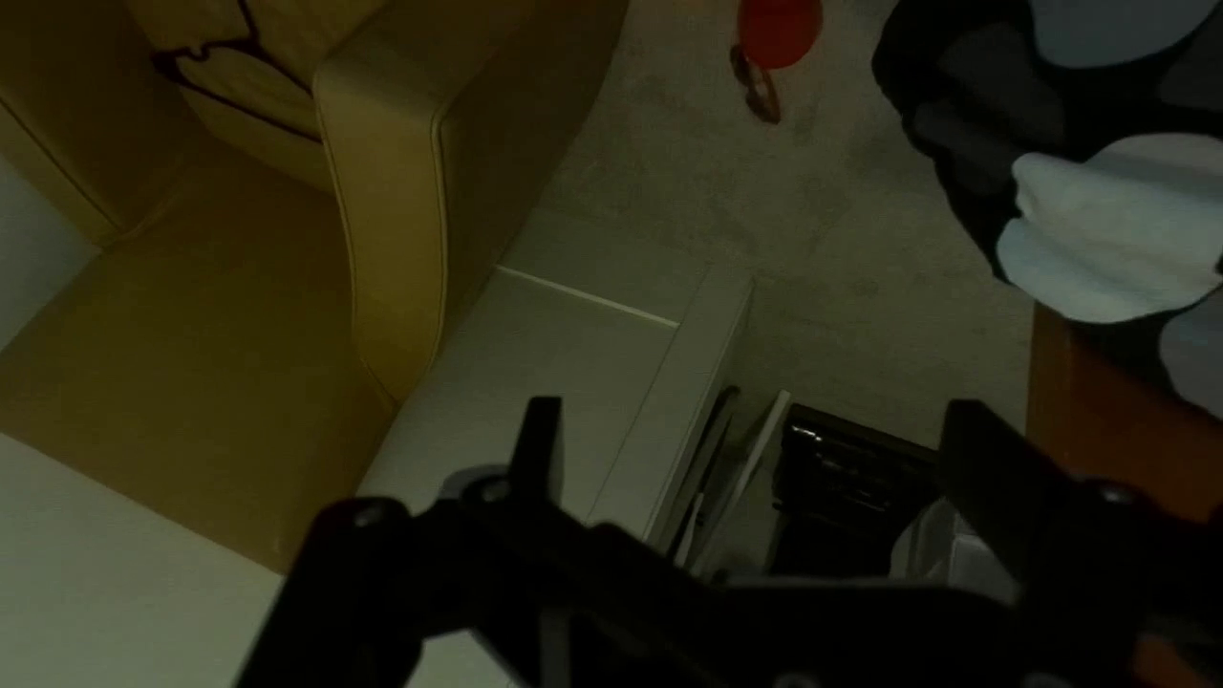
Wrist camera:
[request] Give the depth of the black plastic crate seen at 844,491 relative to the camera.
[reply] Around 177.4 cm.
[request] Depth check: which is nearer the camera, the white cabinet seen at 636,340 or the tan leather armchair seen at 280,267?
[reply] The tan leather armchair.
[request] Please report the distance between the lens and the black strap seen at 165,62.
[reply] Around 101.0 cm.
